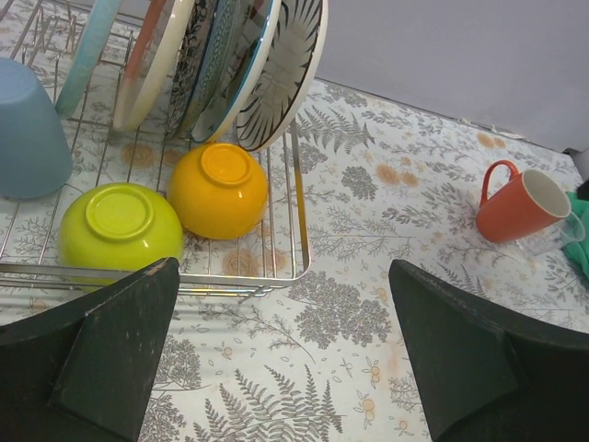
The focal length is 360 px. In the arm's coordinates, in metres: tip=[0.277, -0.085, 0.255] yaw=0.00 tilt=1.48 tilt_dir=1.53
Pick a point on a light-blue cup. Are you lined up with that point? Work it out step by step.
Light-blue cup: at (35, 158)
Where the gripper would land if it went straight down: (197, 376)
Offset right in the picture ≈ -0.170 m
Offset up in the picture ≈ 0.147 m
Picture right, in the arm's axes = (cos(yaw), sin(yaw)) = (cos(0.00), sin(0.00)) = (1.000, 0.000)
Picture up, in the arm's axes = (-sin(yaw), cos(yaw)) = (0.000, 1.000)
Move = offset right × picture right + offset up × picture up = -0.170 × (1.000, 0.000) + 0.147 × (0.000, 1.000) = (-0.170, 0.147) m
New position = tip + move = (0.277, -0.085) + (-0.170, 0.147) = (0.107, 0.062) m
Distance to move = √((-0.170)² + 0.147²) = 0.225 m
Lined up (within 0.02 m)? 0.225 ≥ 0.02, so no
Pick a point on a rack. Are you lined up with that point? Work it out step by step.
Rack: at (254, 264)
Where the gripper would land if it went straight down: (197, 376)
Offset right in the picture ≈ 0.047 m
Offset up in the picture ≈ 0.122 m
Picture right, in the arm's axes = (cos(yaw), sin(yaw)) = (cos(0.00), sin(0.00)) = (1.000, 0.000)
Picture up, in the arm's axes = (-sin(yaw), cos(yaw)) = (0.000, 1.000)
Move = offset right × picture right + offset up × picture up = 0.047 × (1.000, 0.000) + 0.122 × (0.000, 1.000) = (0.047, 0.122) m
New position = tip + move = (0.277, -0.085) + (0.047, 0.122) = (0.324, 0.037) m
Distance to move = √(0.047² + 0.122²) = 0.131 m
Lined up (within 0.02 m)? 0.131 ≥ 0.02, so no
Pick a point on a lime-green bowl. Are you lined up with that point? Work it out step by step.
Lime-green bowl: at (123, 226)
Where the gripper would land if it went straight down: (197, 376)
Offset right in the picture ≈ -0.085 m
Offset up in the picture ≈ 0.094 m
Picture right, in the arm's axes = (cos(yaw), sin(yaw)) = (cos(0.00), sin(0.00)) = (1.000, 0.000)
Picture up, in the arm's axes = (-sin(yaw), cos(yaw)) = (0.000, 1.000)
Move = offset right × picture right + offset up × picture up = -0.085 × (1.000, 0.000) + 0.094 × (0.000, 1.000) = (-0.085, 0.094) m
New position = tip + move = (0.277, -0.085) + (-0.085, 0.094) = (0.192, 0.009) m
Distance to move = √((-0.085)² + 0.094²) = 0.127 m
Lined up (within 0.02 m)? 0.127 ≥ 0.02, so no
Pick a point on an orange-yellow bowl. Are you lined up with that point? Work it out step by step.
Orange-yellow bowl: at (217, 189)
Where the gripper would land if it went straight down: (197, 376)
Offset right in the picture ≈ -0.014 m (measured parallel to the ground, though from here the point appears right of the landing spot)
Offset up in the picture ≈ 0.154 m
Picture right, in the arm's axes = (cos(yaw), sin(yaw)) = (cos(0.00), sin(0.00)) = (1.000, 0.000)
Picture up, in the arm's axes = (-sin(yaw), cos(yaw)) = (0.000, 1.000)
Move = offset right × picture right + offset up × picture up = -0.014 × (1.000, 0.000) + 0.154 × (0.000, 1.000) = (-0.014, 0.154) m
New position = tip + move = (0.277, -0.085) + (-0.014, 0.154) = (0.263, 0.069) m
Distance to move = √((-0.014)² + 0.154²) = 0.155 m
Lined up (within 0.02 m)? 0.155 ≥ 0.02, so no
